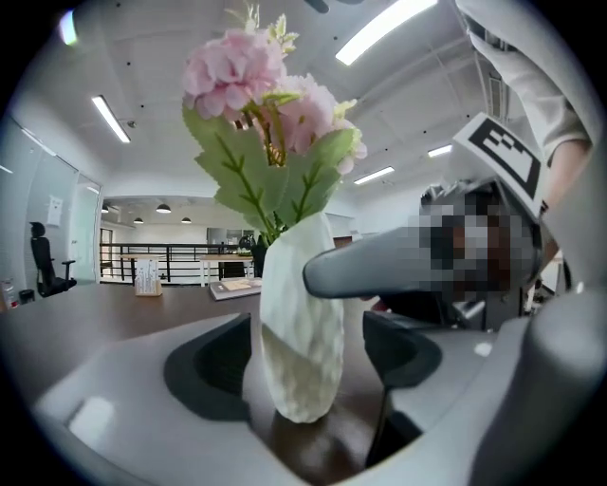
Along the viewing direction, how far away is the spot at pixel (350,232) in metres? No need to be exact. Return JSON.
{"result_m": 5.6}
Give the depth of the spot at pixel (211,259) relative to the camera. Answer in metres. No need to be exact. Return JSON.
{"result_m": 2.1}
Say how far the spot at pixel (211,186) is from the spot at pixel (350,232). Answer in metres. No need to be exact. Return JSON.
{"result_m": 4.9}
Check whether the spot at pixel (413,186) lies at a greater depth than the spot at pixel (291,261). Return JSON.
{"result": true}
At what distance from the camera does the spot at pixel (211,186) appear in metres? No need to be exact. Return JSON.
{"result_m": 2.9}
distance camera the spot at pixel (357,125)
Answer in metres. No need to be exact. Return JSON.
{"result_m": 2.4}
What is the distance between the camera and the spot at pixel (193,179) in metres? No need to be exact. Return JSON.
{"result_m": 2.7}
